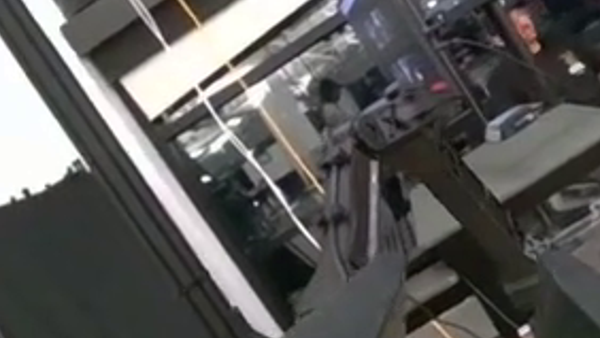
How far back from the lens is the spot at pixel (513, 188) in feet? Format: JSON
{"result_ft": 4.0}

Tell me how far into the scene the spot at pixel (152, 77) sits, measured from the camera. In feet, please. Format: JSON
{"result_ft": 13.0}

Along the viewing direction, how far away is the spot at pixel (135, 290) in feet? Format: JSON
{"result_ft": 11.7}

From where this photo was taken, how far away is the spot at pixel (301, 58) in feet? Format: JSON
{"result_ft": 12.4}

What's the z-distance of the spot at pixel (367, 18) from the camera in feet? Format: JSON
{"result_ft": 5.0}

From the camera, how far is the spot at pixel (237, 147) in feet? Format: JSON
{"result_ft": 13.0}

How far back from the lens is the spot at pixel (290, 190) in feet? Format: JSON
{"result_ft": 12.9}

